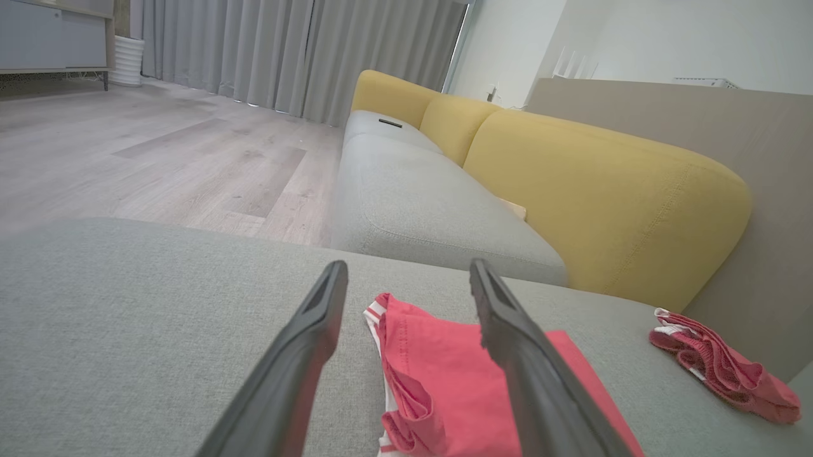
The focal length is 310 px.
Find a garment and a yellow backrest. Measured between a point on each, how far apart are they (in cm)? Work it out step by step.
Garment: pixel (738, 379), depth ≈ 34.0 cm
Yellow backrest: pixel (639, 207), depth ≈ 69.6 cm
Difference in the image plane ≈ 28.2 cm
Depth difference = 69.6 − 34.0 = 35.6 cm
Total distance = √(difference in the image plane² + depth difference²) = √(28.2² + 35.6²) = 45.4 cm
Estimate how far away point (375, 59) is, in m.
3.335
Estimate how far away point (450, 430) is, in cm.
18.6
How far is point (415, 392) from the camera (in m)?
0.197
